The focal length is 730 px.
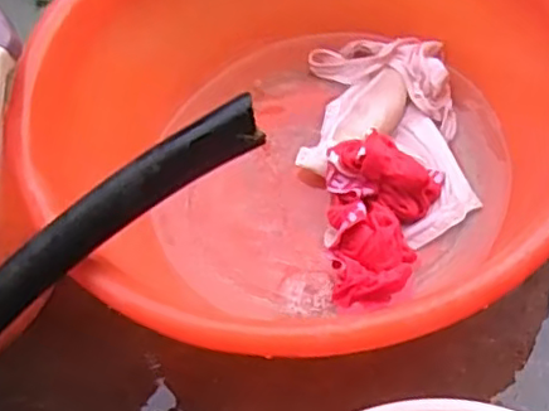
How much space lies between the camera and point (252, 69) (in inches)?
34.68

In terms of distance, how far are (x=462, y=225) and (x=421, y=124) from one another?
0.130m

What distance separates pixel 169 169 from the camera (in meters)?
0.552

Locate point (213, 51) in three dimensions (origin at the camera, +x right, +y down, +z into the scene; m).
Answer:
(-0.062, -0.167, 0.873)

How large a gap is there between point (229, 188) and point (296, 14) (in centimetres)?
22.1

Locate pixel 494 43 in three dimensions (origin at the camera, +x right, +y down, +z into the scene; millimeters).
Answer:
(239, -174, 792)

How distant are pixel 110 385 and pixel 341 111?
387 mm

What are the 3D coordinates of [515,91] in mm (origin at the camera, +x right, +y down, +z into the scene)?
(256, -120, 764)

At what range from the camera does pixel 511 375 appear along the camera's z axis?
66.0 centimetres

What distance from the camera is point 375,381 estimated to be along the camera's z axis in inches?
27.19

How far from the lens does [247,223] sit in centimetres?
80.0

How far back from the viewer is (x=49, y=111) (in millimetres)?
729

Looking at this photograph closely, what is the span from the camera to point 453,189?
30.21 inches

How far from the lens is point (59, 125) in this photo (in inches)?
28.74

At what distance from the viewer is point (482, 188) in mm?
782

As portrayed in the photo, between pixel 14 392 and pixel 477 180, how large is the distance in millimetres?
520

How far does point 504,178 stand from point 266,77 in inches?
11.67
